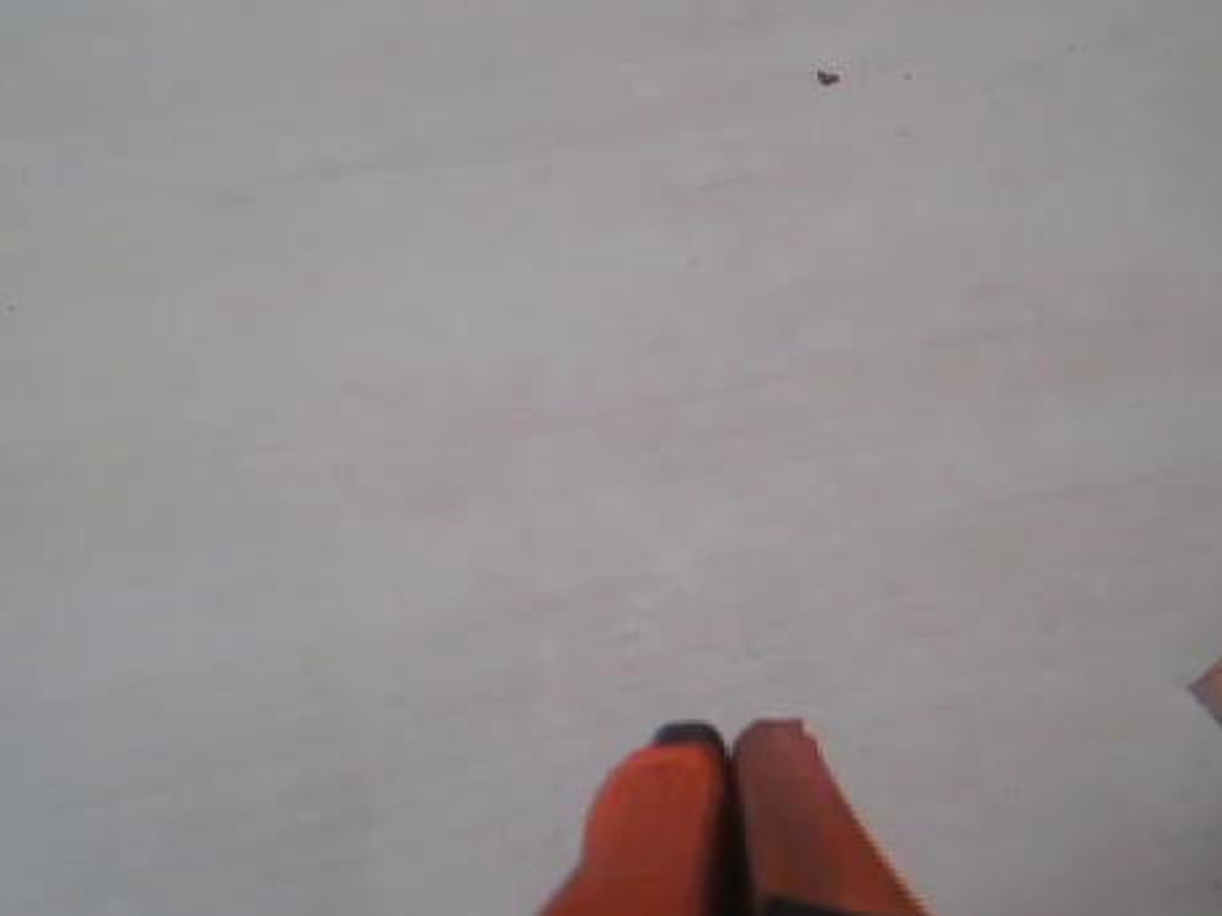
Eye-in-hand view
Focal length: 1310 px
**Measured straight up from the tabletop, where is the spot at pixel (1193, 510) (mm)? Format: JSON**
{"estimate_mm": 0}

